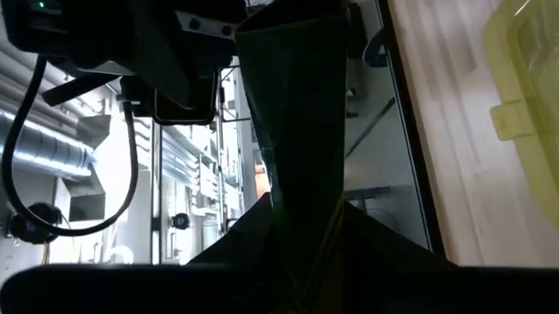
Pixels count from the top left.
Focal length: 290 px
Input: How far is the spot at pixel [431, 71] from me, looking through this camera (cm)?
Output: It's 47.5 cm away.
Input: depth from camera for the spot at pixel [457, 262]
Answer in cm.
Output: Its depth is about 46.1 cm.
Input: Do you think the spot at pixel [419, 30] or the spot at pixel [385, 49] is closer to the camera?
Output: The spot at pixel [419, 30] is in front.
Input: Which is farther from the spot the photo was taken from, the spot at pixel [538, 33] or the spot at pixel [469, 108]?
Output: The spot at pixel [469, 108] is further away.
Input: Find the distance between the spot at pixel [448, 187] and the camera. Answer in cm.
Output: Looks like 46.1 cm.
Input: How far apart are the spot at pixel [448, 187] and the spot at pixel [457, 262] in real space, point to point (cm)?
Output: That's roughly 12.0 cm.
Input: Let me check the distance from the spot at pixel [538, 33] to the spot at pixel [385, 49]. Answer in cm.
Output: Straight line: 38.5 cm.
